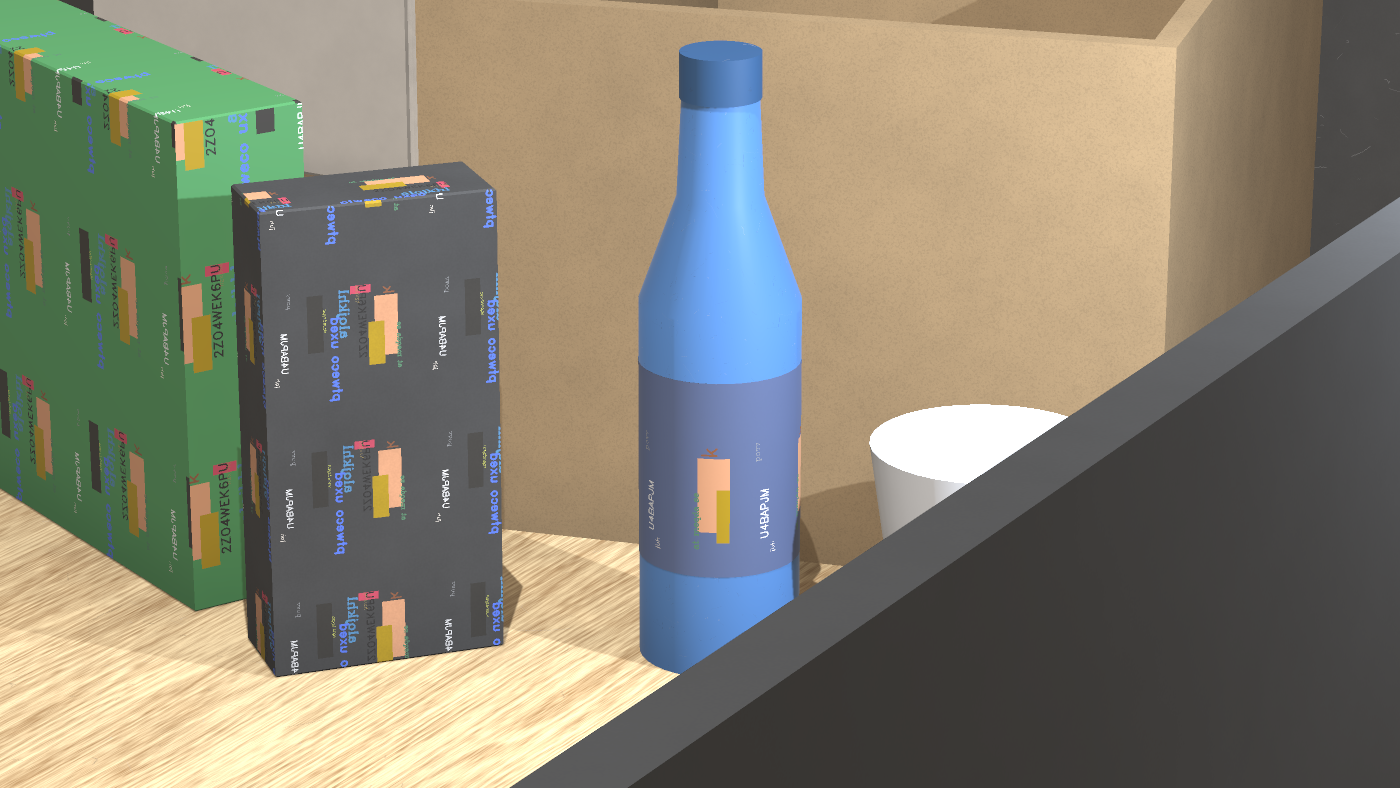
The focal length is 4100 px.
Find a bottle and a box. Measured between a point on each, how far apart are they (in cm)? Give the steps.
Bottle: pixel (717, 380), depth ≈ 147.9 cm
Box: pixel (369, 415), depth ≈ 149.8 cm
Difference in the image plane ≈ 12.8 cm
Depth difference = 149.8 - 147.9 = 1.9 cm
Straight-line distance = √(difference in the image plane² + depth difference²) = √(12.8² + 1.9²) = 12.9 cm
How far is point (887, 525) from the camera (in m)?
1.497
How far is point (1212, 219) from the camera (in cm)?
164.3
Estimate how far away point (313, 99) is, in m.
4.290
